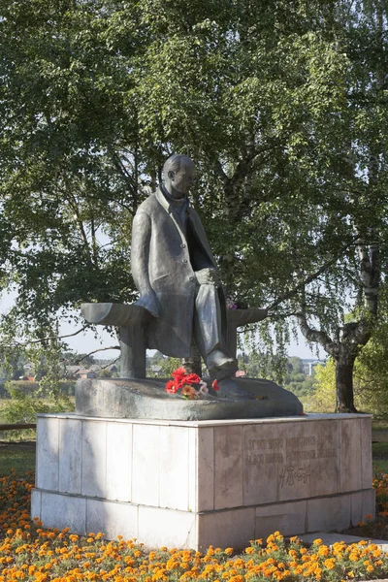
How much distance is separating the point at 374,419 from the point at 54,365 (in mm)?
9727

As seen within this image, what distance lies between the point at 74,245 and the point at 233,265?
3353 millimetres

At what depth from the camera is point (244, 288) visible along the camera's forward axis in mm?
15258

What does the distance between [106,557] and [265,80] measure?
10.1m

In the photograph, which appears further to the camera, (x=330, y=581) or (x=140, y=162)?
(x=140, y=162)

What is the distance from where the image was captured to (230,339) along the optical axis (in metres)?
7.85

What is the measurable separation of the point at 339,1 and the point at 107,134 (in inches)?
259

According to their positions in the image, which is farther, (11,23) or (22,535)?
(11,23)

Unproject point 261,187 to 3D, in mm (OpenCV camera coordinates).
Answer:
(1247, -1912, 16562)

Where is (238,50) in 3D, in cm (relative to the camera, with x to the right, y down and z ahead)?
(74, -405, 1509)

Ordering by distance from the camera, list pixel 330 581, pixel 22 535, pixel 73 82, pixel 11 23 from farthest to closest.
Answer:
pixel 11 23
pixel 73 82
pixel 22 535
pixel 330 581

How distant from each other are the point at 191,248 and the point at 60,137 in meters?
8.01

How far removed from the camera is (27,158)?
16.0 metres

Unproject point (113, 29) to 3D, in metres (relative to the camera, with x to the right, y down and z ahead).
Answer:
(-1.40, -4.53, 15.50)

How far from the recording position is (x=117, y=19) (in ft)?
50.9

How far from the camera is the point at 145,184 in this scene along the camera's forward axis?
1672cm

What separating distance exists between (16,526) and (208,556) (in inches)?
87.0

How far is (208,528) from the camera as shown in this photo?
242 inches

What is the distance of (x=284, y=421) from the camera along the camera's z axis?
6.84m

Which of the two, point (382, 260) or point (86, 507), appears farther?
point (382, 260)

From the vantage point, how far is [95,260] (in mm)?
16469

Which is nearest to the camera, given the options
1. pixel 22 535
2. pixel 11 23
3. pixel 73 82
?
pixel 22 535

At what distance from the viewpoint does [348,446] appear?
7.42 m
